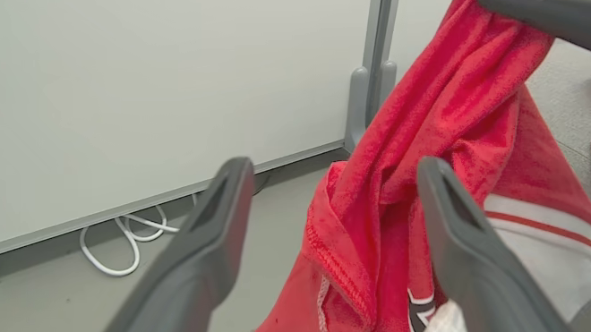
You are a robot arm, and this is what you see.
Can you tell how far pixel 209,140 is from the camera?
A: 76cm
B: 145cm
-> A
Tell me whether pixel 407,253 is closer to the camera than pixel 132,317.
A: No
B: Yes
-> A
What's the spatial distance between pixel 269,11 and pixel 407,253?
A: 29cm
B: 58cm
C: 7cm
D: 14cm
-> B
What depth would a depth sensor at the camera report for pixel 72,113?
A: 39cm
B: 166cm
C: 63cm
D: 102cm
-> C
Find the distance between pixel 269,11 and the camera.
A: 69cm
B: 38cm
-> A
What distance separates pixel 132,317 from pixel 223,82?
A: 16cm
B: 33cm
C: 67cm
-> C
